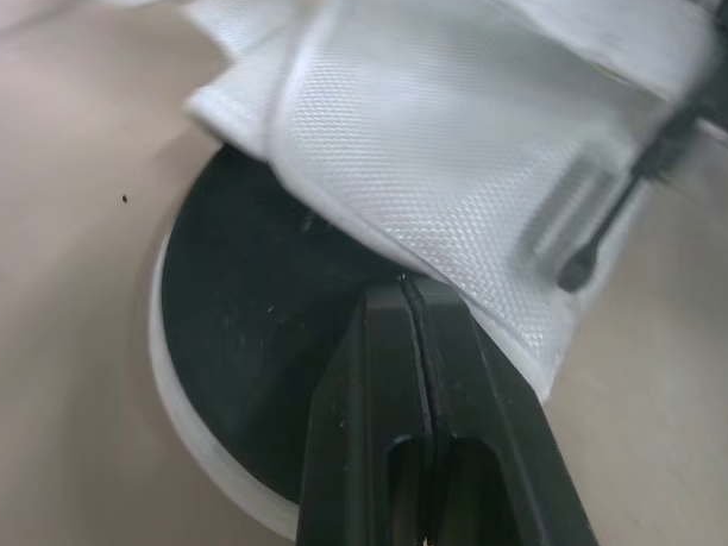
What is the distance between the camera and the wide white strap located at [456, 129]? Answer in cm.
It's about 11.1 cm away.
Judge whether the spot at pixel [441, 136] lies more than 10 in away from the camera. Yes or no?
no
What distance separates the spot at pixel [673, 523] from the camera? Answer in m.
0.097 m.
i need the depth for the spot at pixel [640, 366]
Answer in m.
The spot at pixel [640, 366] sits about 0.118 m away.
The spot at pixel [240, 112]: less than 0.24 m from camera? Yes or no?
yes
